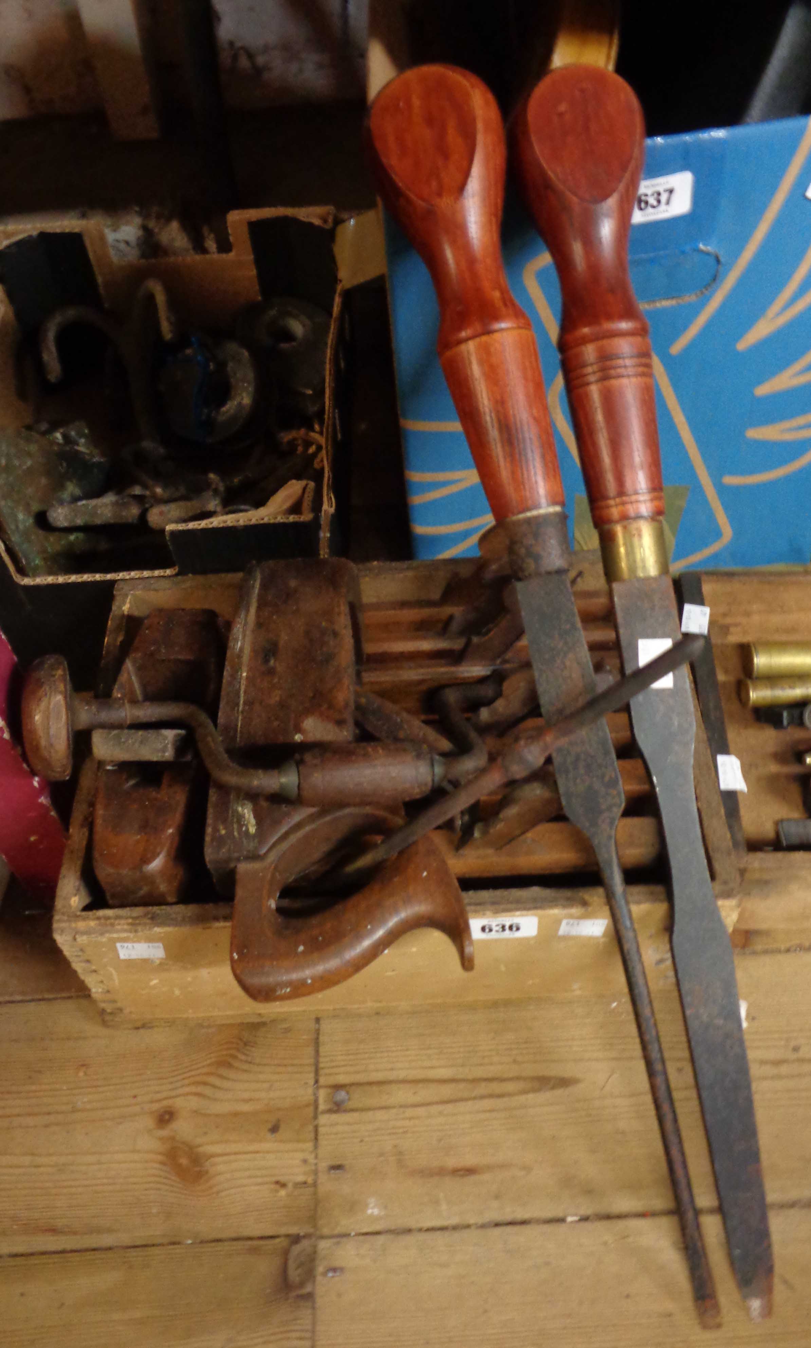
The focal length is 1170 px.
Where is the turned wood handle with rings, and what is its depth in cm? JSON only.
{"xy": [595, 289], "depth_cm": 56.6}
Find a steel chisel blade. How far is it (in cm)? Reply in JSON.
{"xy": [699, 943], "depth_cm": 59.1}
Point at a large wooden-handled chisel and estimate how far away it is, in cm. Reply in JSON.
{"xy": [518, 481], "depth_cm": 55.7}
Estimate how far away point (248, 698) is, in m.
0.602
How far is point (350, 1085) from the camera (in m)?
0.703
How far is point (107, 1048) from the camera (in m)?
0.723
